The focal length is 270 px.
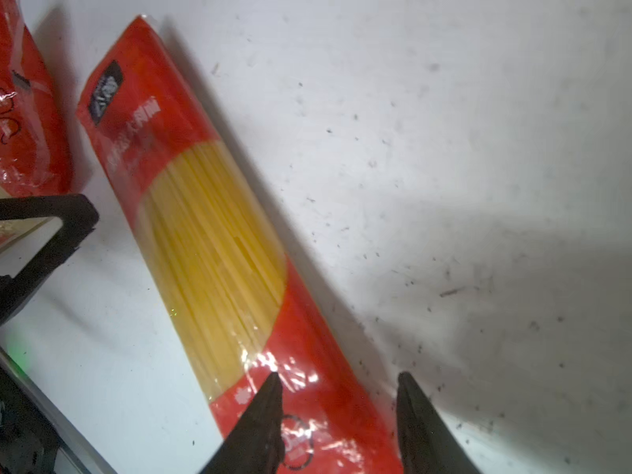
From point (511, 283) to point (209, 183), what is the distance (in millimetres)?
146

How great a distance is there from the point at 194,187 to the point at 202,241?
27mm

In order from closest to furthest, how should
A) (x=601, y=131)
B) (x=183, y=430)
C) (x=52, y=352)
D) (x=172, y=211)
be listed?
(x=601, y=131), (x=172, y=211), (x=183, y=430), (x=52, y=352)

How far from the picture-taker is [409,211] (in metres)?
0.119

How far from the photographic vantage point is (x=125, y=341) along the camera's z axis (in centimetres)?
21.2

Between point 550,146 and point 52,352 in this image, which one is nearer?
point 550,146

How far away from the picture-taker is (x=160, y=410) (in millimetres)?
195

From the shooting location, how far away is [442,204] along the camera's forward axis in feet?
0.369

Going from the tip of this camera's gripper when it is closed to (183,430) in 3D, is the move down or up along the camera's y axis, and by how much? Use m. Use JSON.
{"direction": "down", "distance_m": 0.070}

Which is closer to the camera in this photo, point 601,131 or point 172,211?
point 601,131

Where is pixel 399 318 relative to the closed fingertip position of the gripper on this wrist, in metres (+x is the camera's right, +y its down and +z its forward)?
(0.032, -0.013, 0.027)

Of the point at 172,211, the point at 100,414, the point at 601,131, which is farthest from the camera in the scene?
the point at 100,414

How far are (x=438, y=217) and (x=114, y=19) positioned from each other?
28.6cm

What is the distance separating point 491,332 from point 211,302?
0.419ft

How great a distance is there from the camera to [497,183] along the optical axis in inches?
4.04

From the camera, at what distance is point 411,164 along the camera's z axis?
0.387ft

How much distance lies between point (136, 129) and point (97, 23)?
0.148m

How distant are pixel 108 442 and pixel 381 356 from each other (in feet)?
0.762

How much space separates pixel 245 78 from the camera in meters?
0.162

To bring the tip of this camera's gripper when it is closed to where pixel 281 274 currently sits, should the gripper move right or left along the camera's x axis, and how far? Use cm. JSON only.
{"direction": "left", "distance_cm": 2.3}

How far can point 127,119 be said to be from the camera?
0.555 ft

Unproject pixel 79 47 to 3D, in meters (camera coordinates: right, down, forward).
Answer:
(-0.203, -0.154, 0.248)

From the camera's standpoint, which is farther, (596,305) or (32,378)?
(32,378)

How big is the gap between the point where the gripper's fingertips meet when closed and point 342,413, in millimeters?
28

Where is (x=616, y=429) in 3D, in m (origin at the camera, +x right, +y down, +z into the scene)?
(0.107, 0.065, 0.086)

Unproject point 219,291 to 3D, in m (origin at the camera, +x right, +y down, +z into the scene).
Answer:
(-0.046, 0.025, 0.135)

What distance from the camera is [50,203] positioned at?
0.149 m
